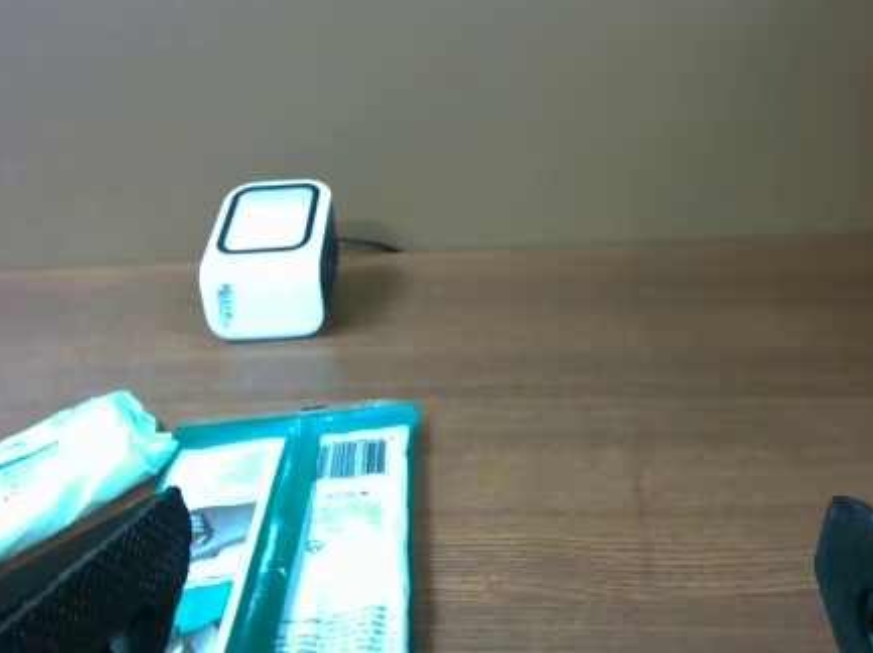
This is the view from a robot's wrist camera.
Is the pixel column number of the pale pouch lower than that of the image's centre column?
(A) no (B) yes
B
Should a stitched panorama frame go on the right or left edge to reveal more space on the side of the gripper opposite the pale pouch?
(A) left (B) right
B
